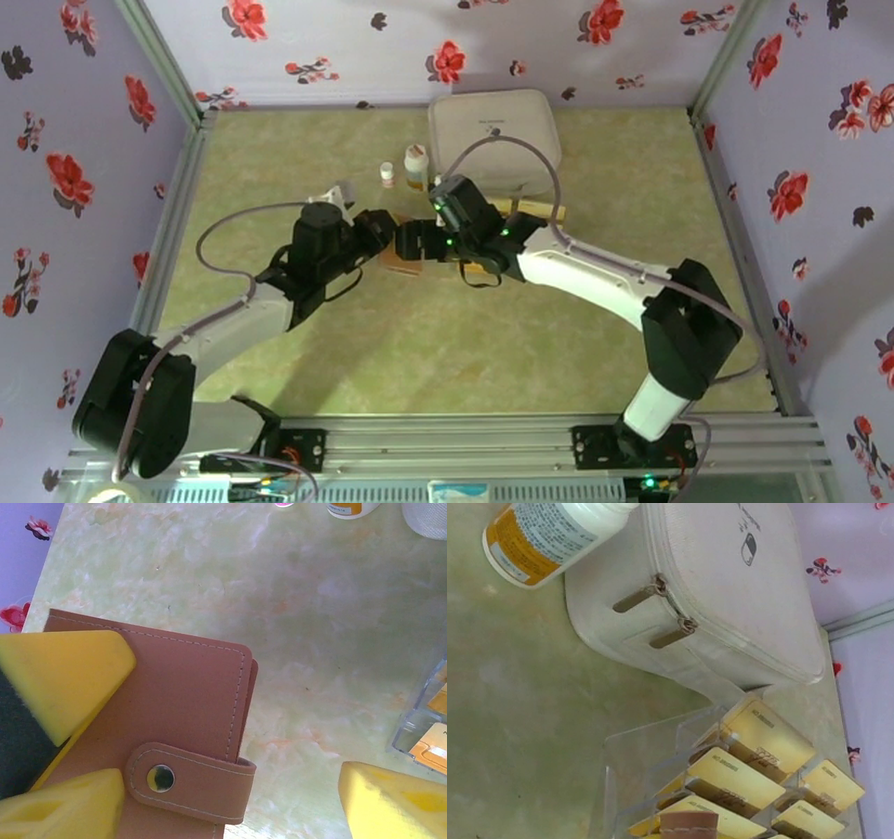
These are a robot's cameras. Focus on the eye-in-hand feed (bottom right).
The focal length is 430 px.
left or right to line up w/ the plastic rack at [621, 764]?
left
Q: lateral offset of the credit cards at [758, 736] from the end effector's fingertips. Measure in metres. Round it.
right: 0.04 metres
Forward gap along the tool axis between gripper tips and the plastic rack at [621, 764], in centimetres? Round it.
about 16 centimetres
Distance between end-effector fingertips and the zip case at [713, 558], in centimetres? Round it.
about 24 centimetres
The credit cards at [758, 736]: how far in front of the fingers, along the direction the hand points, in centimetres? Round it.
about 15 centimetres
